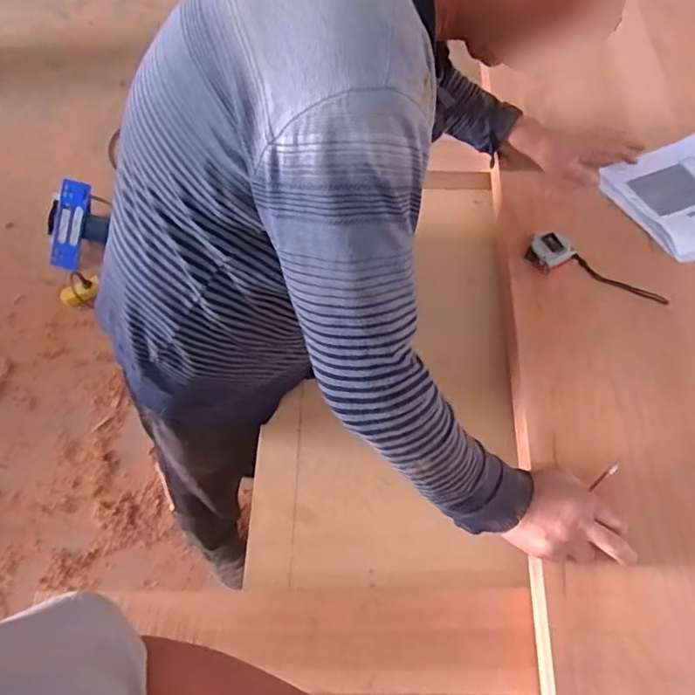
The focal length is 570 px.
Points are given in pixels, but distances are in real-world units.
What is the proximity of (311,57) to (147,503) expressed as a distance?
1.35 metres

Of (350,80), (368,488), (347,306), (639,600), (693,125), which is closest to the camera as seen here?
(350,80)

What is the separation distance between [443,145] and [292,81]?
0.67 metres

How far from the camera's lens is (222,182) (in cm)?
52.9

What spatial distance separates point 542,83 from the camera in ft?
3.60

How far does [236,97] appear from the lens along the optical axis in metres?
0.47

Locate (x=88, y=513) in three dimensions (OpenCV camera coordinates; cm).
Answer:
(-67.6, 43.4, 147.7)

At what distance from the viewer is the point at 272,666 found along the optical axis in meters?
0.64

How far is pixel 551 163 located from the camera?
0.92m

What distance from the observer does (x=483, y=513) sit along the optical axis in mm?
628

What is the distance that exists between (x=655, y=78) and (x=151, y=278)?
40.55 inches

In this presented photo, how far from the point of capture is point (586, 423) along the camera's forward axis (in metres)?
0.73

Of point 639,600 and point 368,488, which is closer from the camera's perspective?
point 639,600

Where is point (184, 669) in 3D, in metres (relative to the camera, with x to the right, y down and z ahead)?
(-0.104, 0.205, 0.360)

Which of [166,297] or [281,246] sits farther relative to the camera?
[166,297]

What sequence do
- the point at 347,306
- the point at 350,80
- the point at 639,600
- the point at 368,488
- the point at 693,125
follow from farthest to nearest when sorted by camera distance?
the point at 693,125 > the point at 368,488 > the point at 639,600 > the point at 347,306 > the point at 350,80

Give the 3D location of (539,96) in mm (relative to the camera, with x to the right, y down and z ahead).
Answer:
(368, -482, 1087)

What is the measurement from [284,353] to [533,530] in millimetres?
369

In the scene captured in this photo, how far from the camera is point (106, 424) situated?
5.317 feet

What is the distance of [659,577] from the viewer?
63.6cm

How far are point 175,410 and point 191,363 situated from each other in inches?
3.67

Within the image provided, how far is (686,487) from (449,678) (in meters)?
0.36

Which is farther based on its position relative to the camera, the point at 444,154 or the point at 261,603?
the point at 444,154
